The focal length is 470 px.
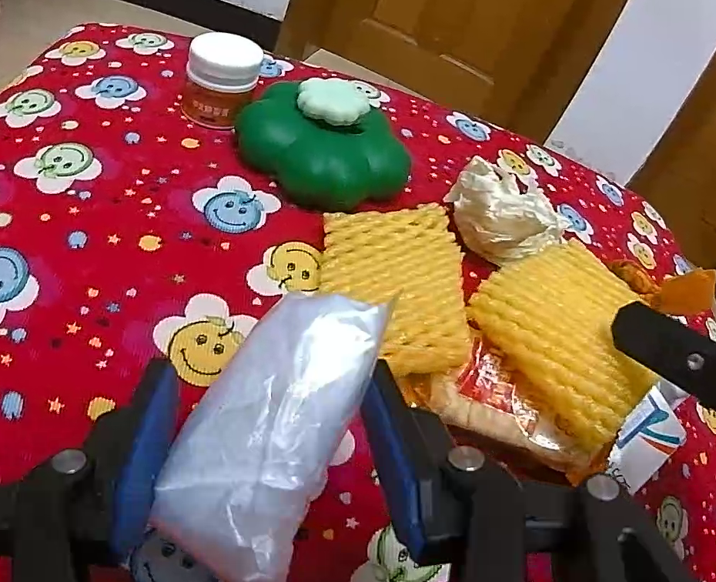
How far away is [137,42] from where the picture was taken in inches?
10.68

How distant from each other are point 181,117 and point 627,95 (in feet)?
5.022

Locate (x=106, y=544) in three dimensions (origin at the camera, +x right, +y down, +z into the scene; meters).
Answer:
(-0.037, 0.041, 0.059)

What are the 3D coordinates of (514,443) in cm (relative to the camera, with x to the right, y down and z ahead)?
(5.9, 5.6, 16.2)

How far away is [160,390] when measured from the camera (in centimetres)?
9.5

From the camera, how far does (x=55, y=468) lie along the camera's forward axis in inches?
2.61

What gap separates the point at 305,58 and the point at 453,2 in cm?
58.3

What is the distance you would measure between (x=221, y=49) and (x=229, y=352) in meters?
0.159

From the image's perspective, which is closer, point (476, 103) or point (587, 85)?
point (587, 85)

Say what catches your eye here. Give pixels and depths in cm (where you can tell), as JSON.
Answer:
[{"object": "red flowered tablecloth", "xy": [11, 295], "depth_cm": 13.7}, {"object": "white-lidded jar", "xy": [224, 79], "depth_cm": 21.6}, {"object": "clear plastic bag", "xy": [280, 418]}, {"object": "green flower-shaped container", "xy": [326, 148], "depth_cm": 22.1}]

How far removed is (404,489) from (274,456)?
0.026m

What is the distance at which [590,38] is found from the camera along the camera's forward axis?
3.901ft

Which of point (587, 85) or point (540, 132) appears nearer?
point (587, 85)

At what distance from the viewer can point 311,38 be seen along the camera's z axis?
1.537 m

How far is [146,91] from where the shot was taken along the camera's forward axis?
0.238 m

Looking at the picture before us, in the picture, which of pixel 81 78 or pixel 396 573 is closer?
pixel 396 573

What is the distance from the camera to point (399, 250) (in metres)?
0.193

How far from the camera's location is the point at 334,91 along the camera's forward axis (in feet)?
0.757
